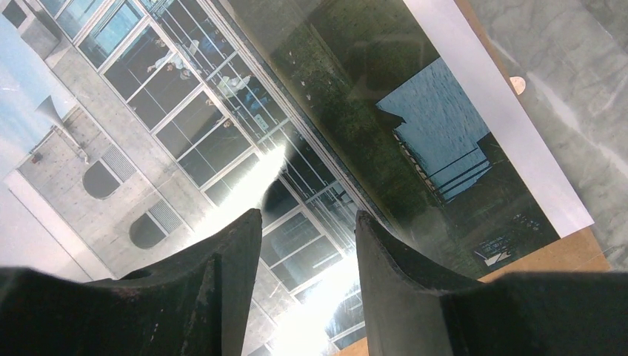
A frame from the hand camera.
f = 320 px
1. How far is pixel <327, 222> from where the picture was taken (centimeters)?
About 15.6cm
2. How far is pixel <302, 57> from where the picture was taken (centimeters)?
About 13.5cm
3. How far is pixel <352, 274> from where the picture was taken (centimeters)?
About 16.3cm
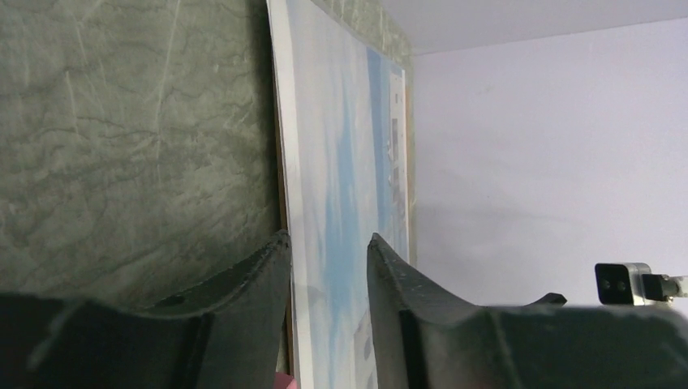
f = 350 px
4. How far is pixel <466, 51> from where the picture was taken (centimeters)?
About 51.4cm
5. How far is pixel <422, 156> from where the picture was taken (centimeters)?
About 56.0cm
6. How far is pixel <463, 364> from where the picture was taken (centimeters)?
About 3.9cm
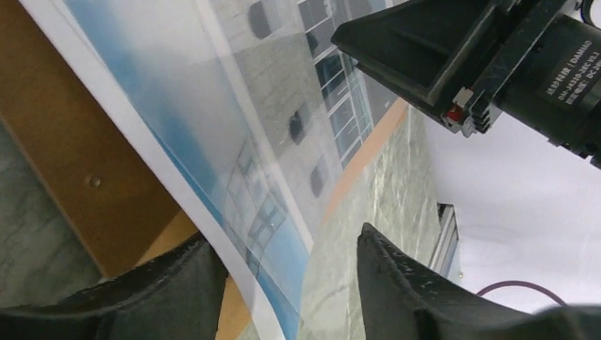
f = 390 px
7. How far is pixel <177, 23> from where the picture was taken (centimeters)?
About 16.0cm
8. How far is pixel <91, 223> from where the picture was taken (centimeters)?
About 13.5cm
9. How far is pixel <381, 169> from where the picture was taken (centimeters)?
About 34.9cm
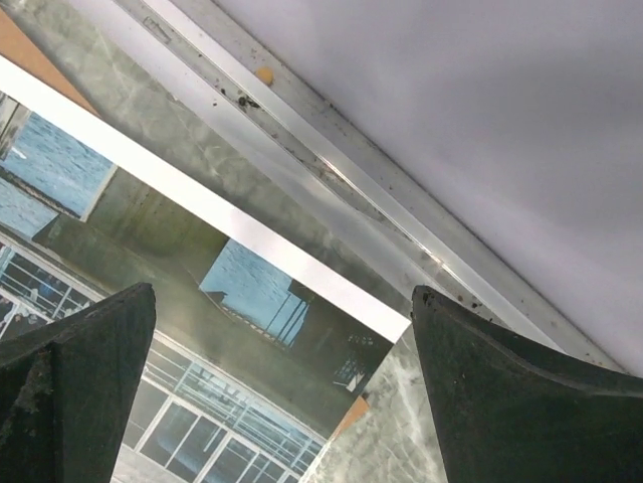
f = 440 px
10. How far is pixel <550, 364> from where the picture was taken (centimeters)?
About 8.3cm
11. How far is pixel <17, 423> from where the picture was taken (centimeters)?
About 7.5cm
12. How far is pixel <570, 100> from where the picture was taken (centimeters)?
About 22.8cm
